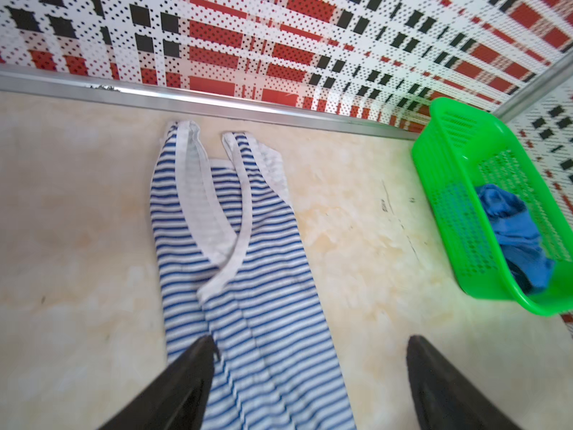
What distance is there between the spot at x=538, y=149 and the spot at x=457, y=359? (Unit: cm)
Estimated: 52.0 centimetres.
Estimate depth: the spot at x=548, y=261. (Unit: cm)
It's roughly 37.4 centimetres from the lens.
Estimate the true distance between the spot at x=171, y=192 and the spot at x=548, y=261. (Unit: cm)
~60.0 centimetres
